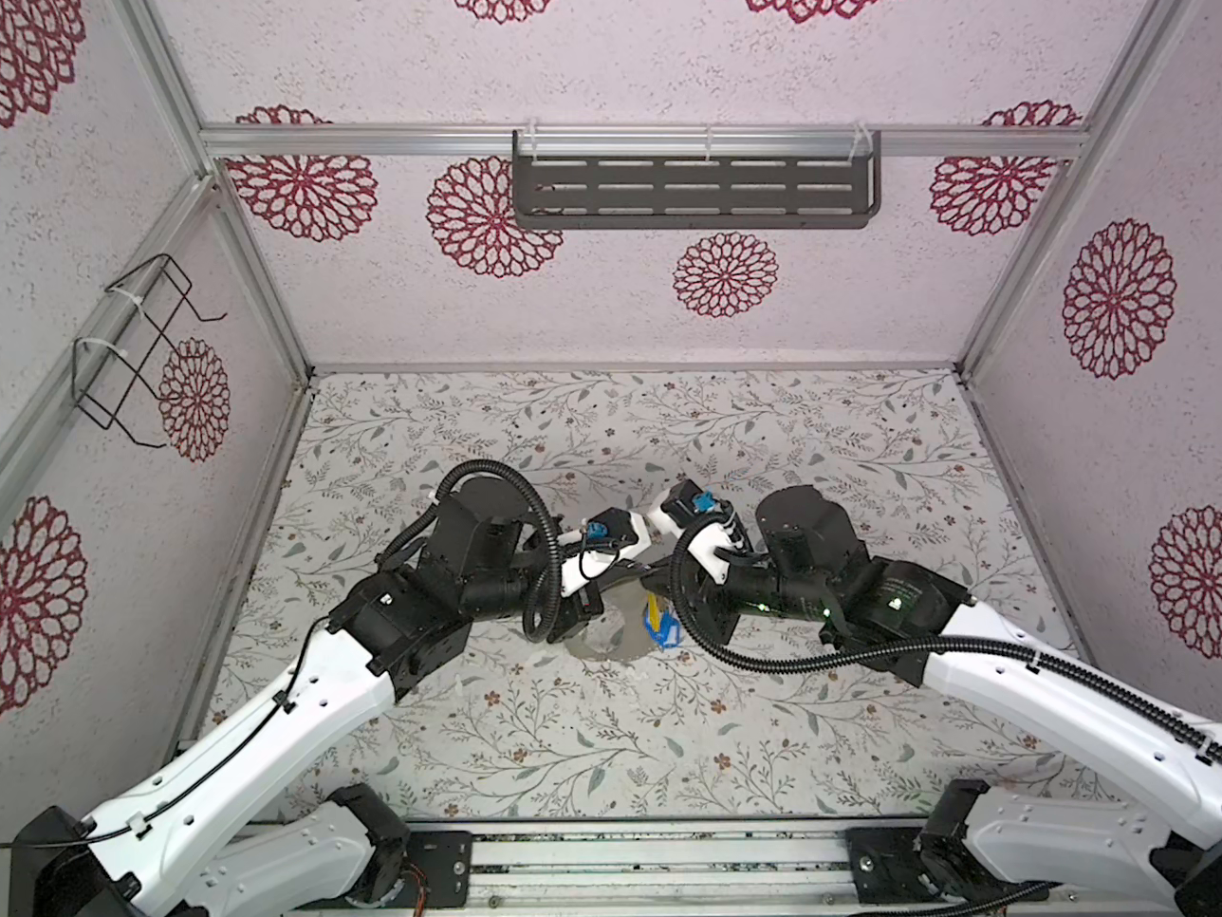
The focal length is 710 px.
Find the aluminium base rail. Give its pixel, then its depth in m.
(679, 871), 0.769 m
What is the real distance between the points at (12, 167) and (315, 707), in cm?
60.6
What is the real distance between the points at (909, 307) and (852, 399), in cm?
18.2
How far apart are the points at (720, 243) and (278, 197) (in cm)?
66.0
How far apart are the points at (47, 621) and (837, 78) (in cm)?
109.4
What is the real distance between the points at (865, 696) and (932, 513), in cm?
31.9
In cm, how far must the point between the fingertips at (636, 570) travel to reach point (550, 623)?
10.6
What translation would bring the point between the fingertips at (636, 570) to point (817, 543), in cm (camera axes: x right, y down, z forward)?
13.3, -5.0, -15.7
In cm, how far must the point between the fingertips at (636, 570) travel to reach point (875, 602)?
23.9
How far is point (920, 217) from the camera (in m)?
1.067
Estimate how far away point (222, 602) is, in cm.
101.0
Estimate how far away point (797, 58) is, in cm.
88.6
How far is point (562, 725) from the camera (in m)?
0.854
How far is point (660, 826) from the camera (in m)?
0.791
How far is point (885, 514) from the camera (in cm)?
105.4
